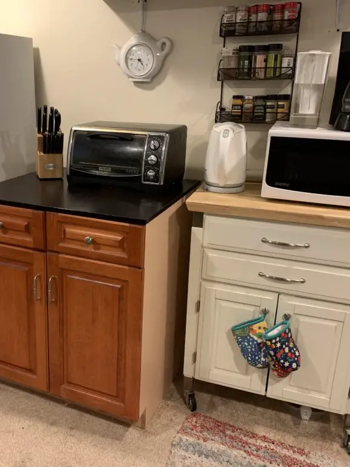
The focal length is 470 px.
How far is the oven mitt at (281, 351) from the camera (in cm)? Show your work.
Opposite edges: (274, 325), (289, 374)
Actual size ≈ 18.9 cm
Size in pixels = √((289 - 274)² + (374 - 325)²) = 51 px
Distance = focal length × actual size / size in pixels = 470 × 18.9 / 51 = 174.2 cm
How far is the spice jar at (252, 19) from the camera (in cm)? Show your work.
Opposite edges: (253, 4), (251, 34)
Actual size ≈ 11.8 cm
Size in pixels = √((253 - 251)² + (34 - 4)²) = 30 px
Distance = focal length × actual size / size in pixels = 470 × 11.8 / 30 = 184.9 cm
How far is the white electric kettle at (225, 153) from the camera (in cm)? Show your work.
Opposite edges: (228, 122), (223, 193)
Actual size ≈ 27.9 cm
Size in pixels = √((228 - 223)² + (193 - 122)²) = 71 px
Distance = focal length × actual size / size in pixels = 470 × 27.9 / 71 = 184.7 cm
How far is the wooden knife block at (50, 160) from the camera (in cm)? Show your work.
Opposite edges: (42, 135), (42, 179)
Actual size ≈ 19.9 cm
Size in pixels = 179 - 135 = 44 px
Distance = focal length × actual size / size in pixels = 470 × 19.9 / 44 = 212.6 cm
